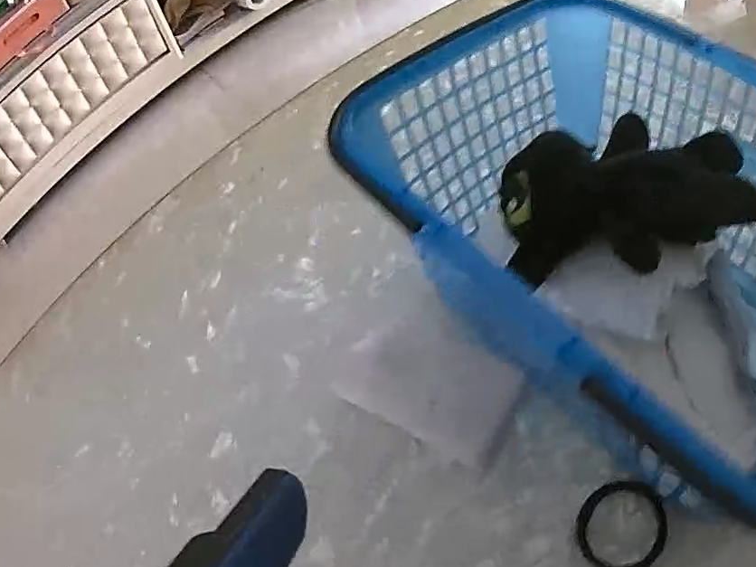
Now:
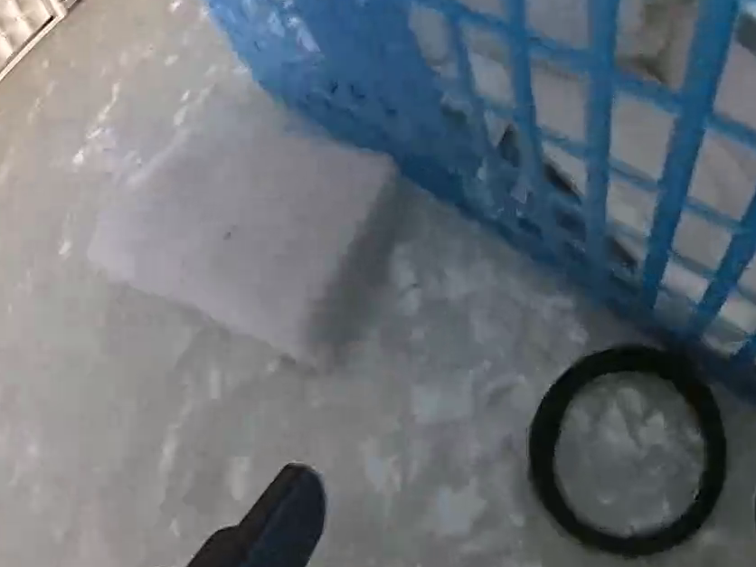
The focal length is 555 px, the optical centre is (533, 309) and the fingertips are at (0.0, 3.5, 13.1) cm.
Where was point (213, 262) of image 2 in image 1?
[426, 417]
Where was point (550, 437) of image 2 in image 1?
[587, 517]
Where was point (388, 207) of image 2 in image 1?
[519, 397]
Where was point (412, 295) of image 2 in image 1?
[527, 443]
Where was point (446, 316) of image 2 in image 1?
[542, 455]
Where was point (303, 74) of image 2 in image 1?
[473, 306]
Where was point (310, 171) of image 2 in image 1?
[480, 371]
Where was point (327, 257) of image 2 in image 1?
[492, 424]
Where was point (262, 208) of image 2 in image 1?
[453, 389]
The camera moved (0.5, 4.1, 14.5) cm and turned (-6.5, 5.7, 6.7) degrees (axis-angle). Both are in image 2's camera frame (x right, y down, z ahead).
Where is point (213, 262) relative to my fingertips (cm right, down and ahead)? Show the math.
In image 1: (426, 417)
Lens distortion: too large to triangulate
Depth: about 13.9 cm
Right of the camera: about -9.1 cm
Down from the camera: about -1.3 cm
From the fingertips = (right, down, depth) - fingertips = (-9.1, -1.3, 13.9) - (0.0, 3.5, 13.1) = (-9.1, -4.8, 0.8) cm
Between the fingers? no
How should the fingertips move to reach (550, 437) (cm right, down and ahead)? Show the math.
In image 1: (587, 517)
Lens distortion: small
With the camera's turn undone = (587, 517) rotated by (6.5, -5.7, -6.7) degrees = (550, 443)
Shift in y = 443 - 437 = 6 px, too small to triangulate
Depth: about 12.4 cm
Right of the camera = (x - centre x) * depth / focal length = (550 - 533) * 12.4 / 555 = 0.4 cm
Down from the camera = (y - centre y) * depth / focal length = (437 - 309) * 12.4 / 555 = 2.9 cm
From the fingertips = (right, down, depth) - fingertips = (0.4, 2.9, 12.4) - (0.0, 3.5, 13.1) = (0.4, -0.6, -0.7) cm
Between the fingers? yes
